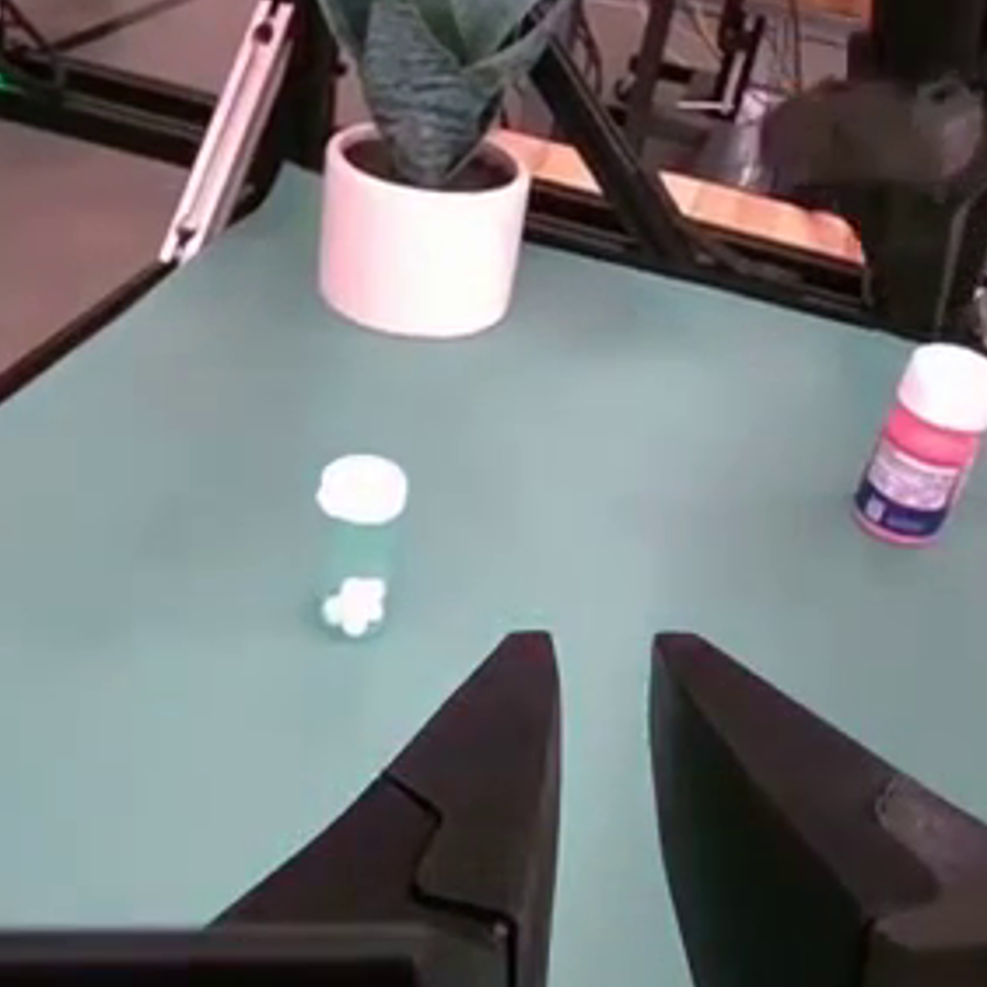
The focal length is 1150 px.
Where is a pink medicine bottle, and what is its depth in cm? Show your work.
Position in the image: (932, 449)
Opposite edges: (887, 541), (968, 351)
Span in pixels = sqrt((968 - 887)^2 + (541 - 351)^2) = 207 px
Real span: about 8.3 cm
Distance from the camera = focal length * real span / span in pixels = 1150 * 8.3 / 207 = 46.1 cm
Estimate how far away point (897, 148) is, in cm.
38.5
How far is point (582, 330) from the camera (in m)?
0.58
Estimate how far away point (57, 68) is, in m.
0.70
